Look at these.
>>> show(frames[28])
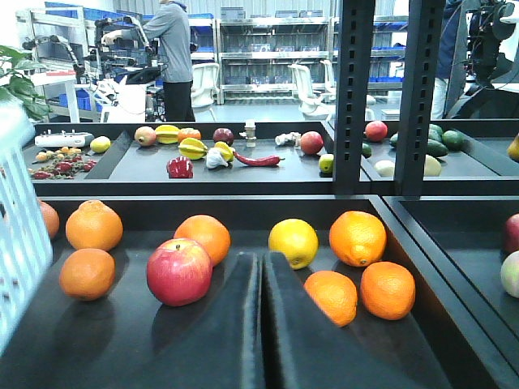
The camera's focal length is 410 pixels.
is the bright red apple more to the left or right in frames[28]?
left
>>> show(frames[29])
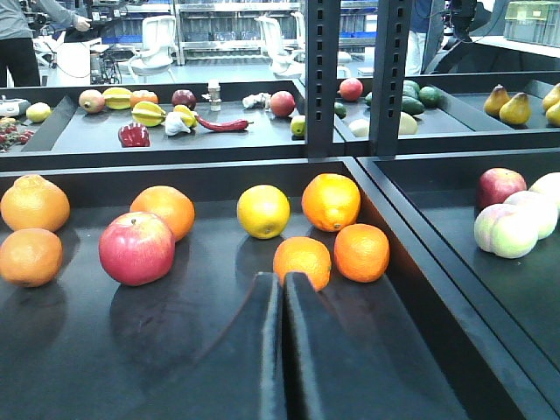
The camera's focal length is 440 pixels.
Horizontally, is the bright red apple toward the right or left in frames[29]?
left
